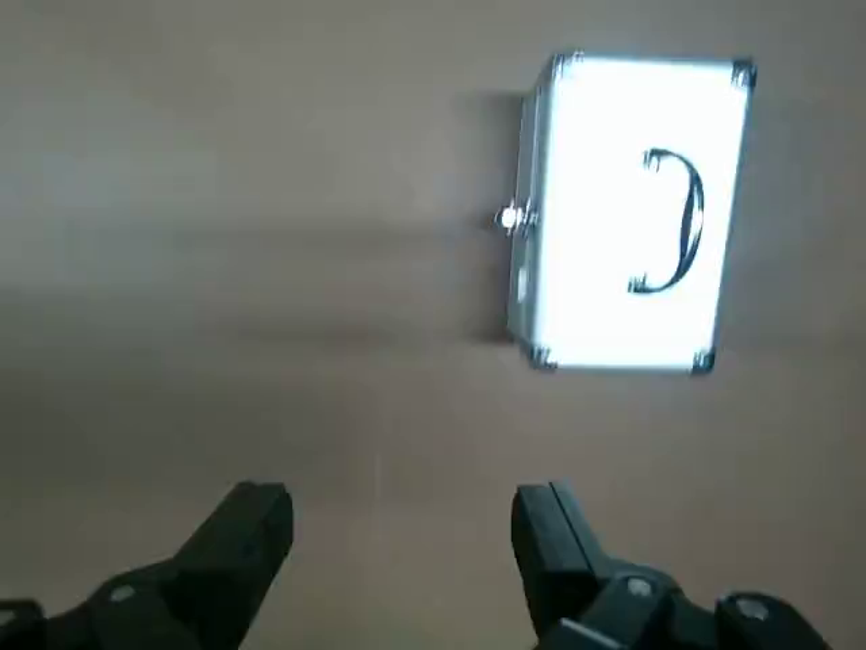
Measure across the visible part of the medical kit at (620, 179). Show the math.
Actual size ≈ 25.7 cm
Edge pixels: (593, 367), (639, 59)
Size in the image = √((639 - 593)² + (367 - 59)²) = 311 px
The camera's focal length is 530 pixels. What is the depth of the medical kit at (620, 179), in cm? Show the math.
Depth = focal length × actual size / size in the image = 530 × 25.7 / 311 = 43.8 cm
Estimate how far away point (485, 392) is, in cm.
60.4
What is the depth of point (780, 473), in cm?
62.0
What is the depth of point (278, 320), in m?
0.591
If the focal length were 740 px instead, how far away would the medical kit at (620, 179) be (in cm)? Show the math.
Depth = focal length × actual size / size in the image = 740 × 25.7 / 311 = 61.2 cm
